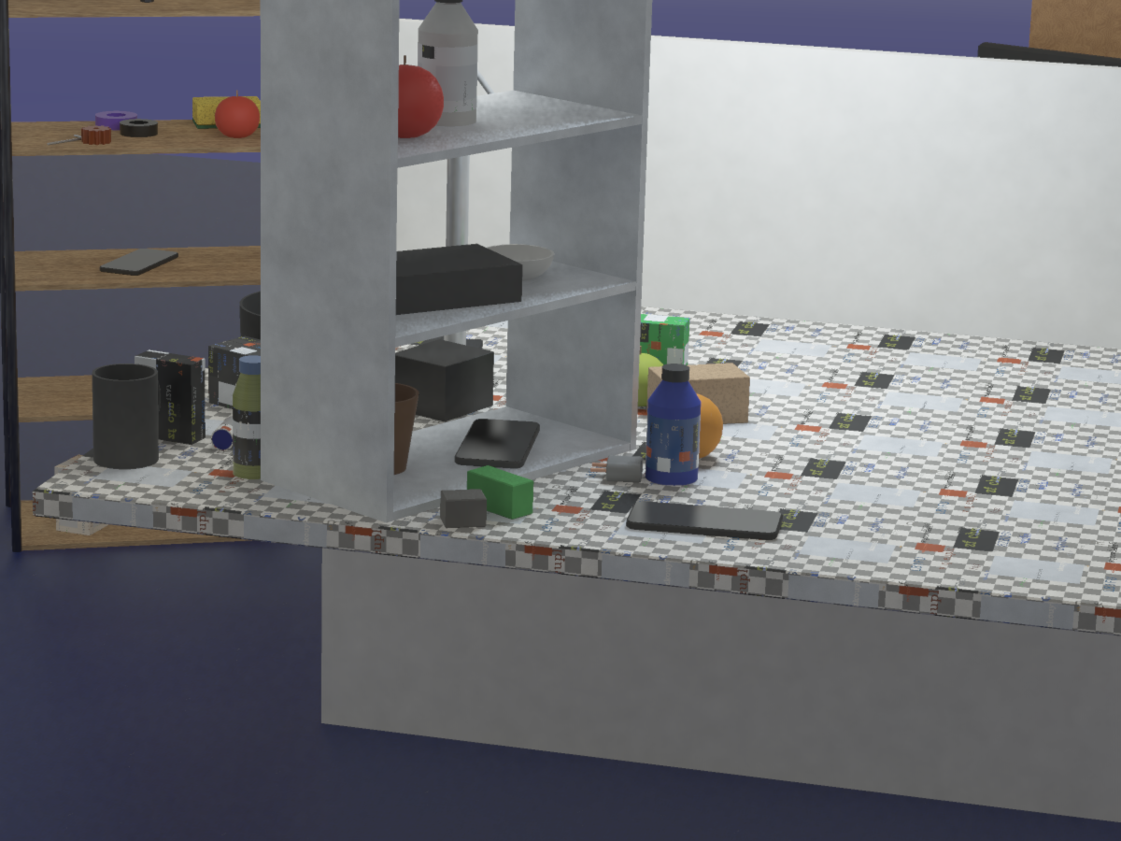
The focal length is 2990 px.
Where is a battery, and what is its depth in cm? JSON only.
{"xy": [223, 435], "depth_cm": 329.7}
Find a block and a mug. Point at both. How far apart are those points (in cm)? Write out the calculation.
Block: at (503, 491), depth ≈ 310.0 cm
Mug: at (125, 416), depth ≈ 321.1 cm
Difference in the image plane ≈ 41.4 cm
Depth difference = 321.1 - 310.0 = 11.1 cm
Straight-line distance = √(difference in the image plane² + depth difference²) = √(41.4² + 11.1²) = 42.9 cm
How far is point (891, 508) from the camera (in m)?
3.170
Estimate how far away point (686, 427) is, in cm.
321.1
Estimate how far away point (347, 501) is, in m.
3.115
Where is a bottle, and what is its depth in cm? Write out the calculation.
Pixel: (247, 420)
Edge pixels: (246, 356), (246, 478)
Size in pixels = 478 - 356 = 122 px
Physical size ≈ 13.3 cm
Distance = focal length · physical size / size in pixels = 2990 · 13.3 / 122 = 326.0 cm
